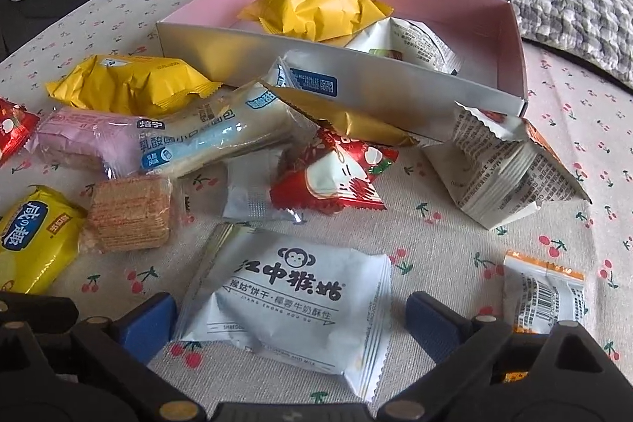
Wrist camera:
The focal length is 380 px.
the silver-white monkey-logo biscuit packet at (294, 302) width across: 0.050 m
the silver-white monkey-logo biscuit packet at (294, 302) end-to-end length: 0.085 m
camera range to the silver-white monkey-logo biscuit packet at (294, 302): 0.139 m
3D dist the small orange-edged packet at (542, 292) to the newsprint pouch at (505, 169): 0.057 m
